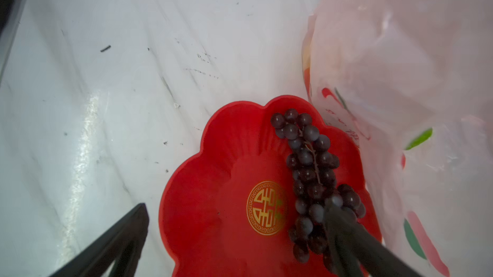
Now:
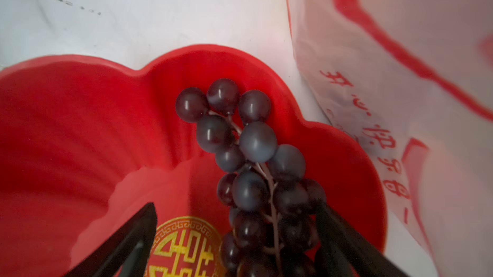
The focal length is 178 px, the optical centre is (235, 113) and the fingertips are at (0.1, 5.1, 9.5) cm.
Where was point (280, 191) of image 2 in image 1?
[320, 154]
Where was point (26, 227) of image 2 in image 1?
[205, 181]
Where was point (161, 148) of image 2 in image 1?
[255, 144]
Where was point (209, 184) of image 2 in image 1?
[275, 163]
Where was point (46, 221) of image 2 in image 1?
[210, 179]
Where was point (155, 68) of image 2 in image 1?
[269, 105]
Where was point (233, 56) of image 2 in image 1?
[295, 99]
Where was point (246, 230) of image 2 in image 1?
[307, 173]
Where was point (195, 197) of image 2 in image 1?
[269, 170]
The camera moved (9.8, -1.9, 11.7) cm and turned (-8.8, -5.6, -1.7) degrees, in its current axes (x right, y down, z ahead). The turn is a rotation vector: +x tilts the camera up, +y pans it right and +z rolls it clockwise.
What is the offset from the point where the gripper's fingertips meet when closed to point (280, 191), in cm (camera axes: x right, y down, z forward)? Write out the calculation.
Match in image 1: (320, 154)
Lens distortion: small
With the camera's turn undone = (320, 154) rotated by (8.8, 5.6, 1.7) degrees = (339, 130)
Parallax in y = 130 - 191 = -61 px
Pixels from centre = 130 - 113 = 17 px
Depth = (focal length * move down - pixels from centre * move ahead) / parallax = (178 * (-1.9) - 17 * 11.7) / (-61) = (-338.2 - 198.9) / (-61) = -537.1 / (-61) = 8.8 cm
Right of the camera: about 2.3 cm
Down from the camera: about 3.6 cm
From the fingertips = (right, down, depth) - fingertips = (2.3, 3.6, 8.8) - (0.1, 5.1, 9.5) = (2.2, -1.5, -0.7) cm
Would the fingertips close on that exact spot? maybe
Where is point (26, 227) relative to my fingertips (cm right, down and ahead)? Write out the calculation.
Match in image 1: (205, 181)
Lens distortion: small
With the camera's turn undone = (205, 181) rotated by (8.8, 5.6, 1.7) degrees = (222, 150)
Parallax in x = 222 - 26 = 196 px
Pixels from centre = 222 - 235 = -13 px
Depth = (focal length * move right - pixels from centre * move ahead) / parallax = (178 * 9.8 - (-13) * 11.7) / 196 = (1744.4 - (-152.1)) / 196 = 1896.5 / 196 = 9.7 cm
Right of the camera: about -11.4 cm
Down from the camera: about 5.8 cm
From the fingertips = (right, down, depth) - fingertips = (-11.4, 5.8, 9.7) - (0.1, 5.1, 9.5) = (-11.5, 0.7, 0.2) cm
Would the fingertips close on that exact spot? no
